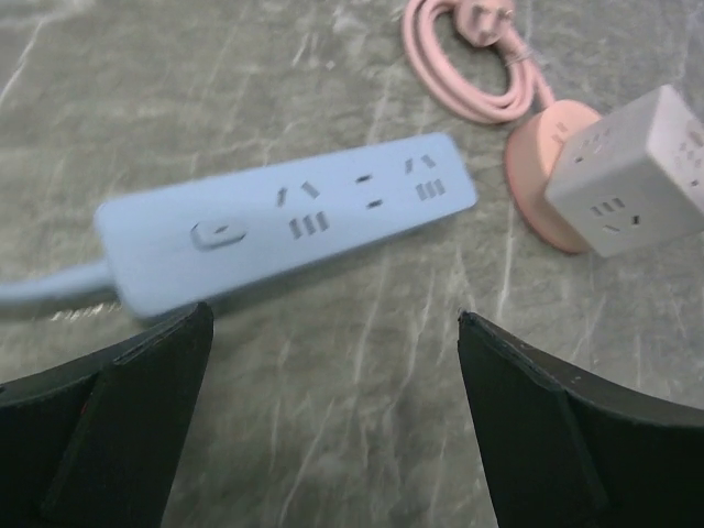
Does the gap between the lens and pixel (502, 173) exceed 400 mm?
No.
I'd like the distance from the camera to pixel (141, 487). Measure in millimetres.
~102 mm.
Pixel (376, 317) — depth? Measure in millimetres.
~211 mm.
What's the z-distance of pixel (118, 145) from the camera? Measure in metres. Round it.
~0.18 m.
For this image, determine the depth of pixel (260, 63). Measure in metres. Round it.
~0.22 m.
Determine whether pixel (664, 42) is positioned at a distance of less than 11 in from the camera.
No.
